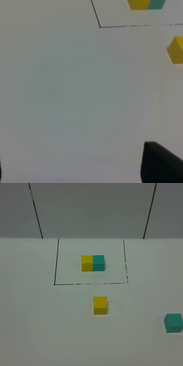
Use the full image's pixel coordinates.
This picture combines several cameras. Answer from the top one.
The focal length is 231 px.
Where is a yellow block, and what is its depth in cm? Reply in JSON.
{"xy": [178, 49], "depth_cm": 43.8}
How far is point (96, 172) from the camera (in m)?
0.329
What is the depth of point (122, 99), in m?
0.401
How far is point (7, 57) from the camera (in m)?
0.439
